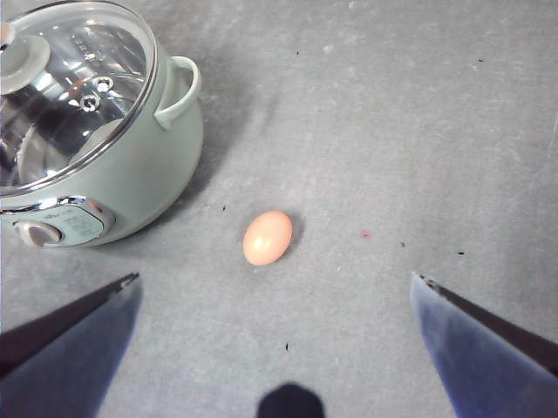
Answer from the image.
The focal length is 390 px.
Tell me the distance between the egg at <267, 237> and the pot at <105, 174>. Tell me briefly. It's about 154 mm.
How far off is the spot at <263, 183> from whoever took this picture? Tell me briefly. I'd say 446 mm.
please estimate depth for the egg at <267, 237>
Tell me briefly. It's about 376 mm away.
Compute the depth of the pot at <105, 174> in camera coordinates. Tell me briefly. Estimated at 344 mm.
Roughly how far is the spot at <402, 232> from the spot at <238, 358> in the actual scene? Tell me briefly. Around 199 mm.
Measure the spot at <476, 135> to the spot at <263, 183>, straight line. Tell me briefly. ~235 mm
